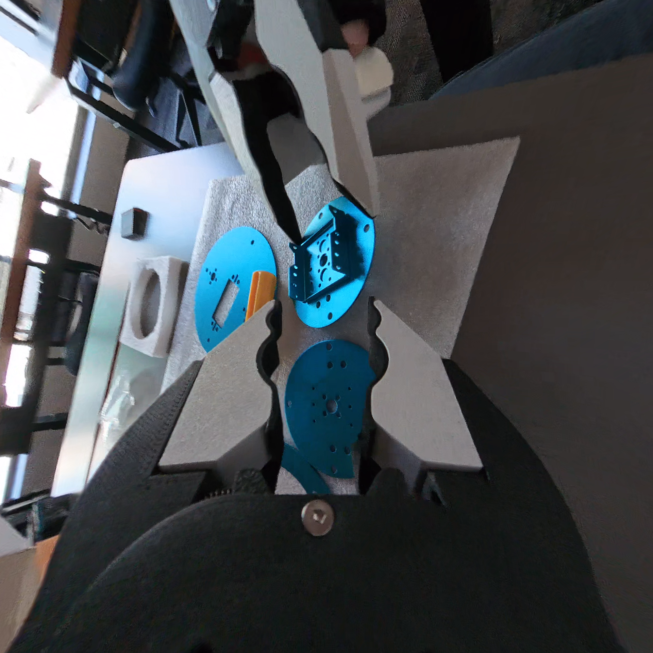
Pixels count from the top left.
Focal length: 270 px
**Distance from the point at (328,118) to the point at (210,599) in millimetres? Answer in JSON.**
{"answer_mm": 151}

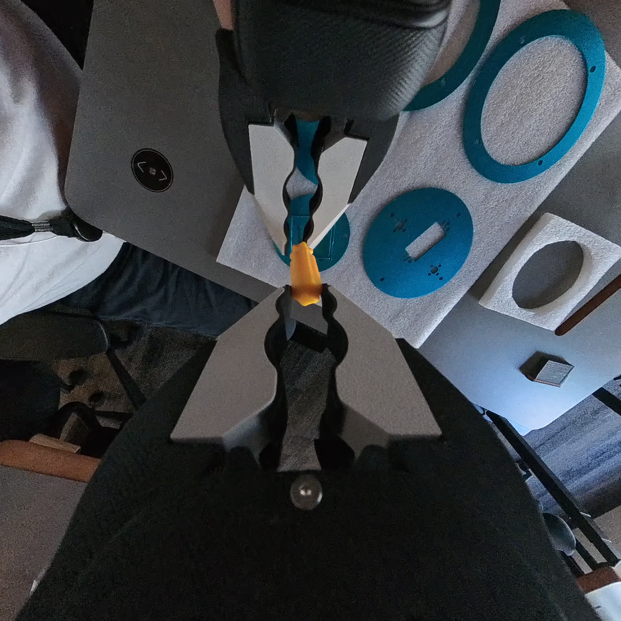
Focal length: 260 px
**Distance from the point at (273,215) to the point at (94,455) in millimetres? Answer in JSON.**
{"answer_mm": 991}

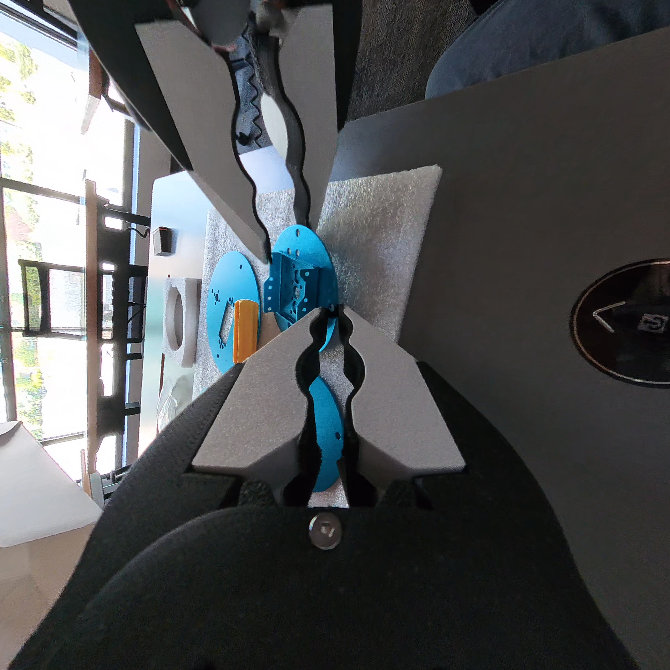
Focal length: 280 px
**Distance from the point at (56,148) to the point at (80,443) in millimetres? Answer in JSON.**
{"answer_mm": 2939}

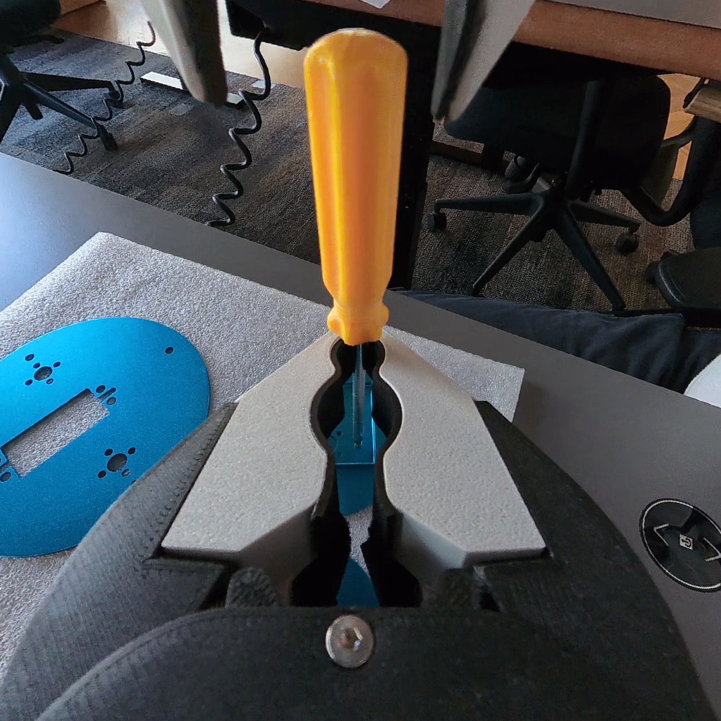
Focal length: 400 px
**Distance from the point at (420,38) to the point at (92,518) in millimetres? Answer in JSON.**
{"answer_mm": 508}

